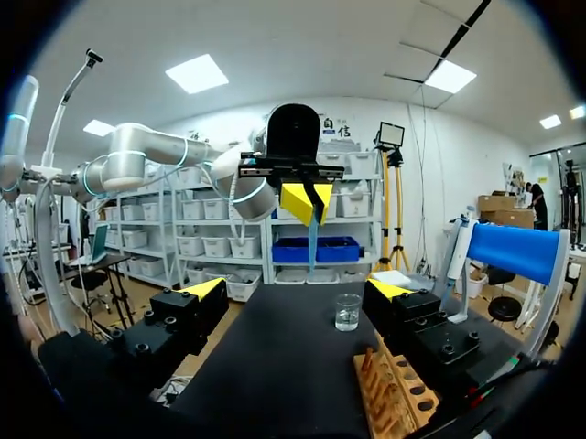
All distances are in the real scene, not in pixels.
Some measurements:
How far is the spot at (172, 254) away from the spot at (189, 119)? A rough figure will do. 2.1 metres
how far is the spot at (341, 145) from the spot at (456, 144) in real life
A rough figure will do. 2.0 metres
How far do you reckon the spot at (178, 158) is from the spot at (377, 147)? A rough figure will do. 1.6 metres
Give me the range from the camera to the spot at (456, 144). A rough figure will do. 2.2 metres
Report the depth value at the spot at (172, 254). A rough figure will do. 2.3 metres
What's the distance to the spot at (161, 166) from the camera position? A rough figure will do. 2.0 metres
What's the z-distance of the spot at (189, 119) from the camera? A rough figure will do. 2.5 metres
